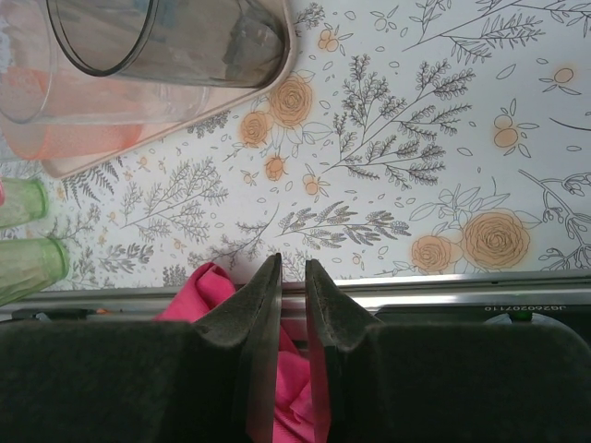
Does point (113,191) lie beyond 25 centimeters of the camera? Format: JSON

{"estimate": true}

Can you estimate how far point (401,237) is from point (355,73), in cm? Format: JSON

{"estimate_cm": 12.4}

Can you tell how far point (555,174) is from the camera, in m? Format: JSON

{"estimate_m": 0.214}

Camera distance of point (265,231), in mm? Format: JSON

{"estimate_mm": 323}

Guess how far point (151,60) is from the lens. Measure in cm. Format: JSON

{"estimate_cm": 17.9}

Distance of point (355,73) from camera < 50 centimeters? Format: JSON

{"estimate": true}

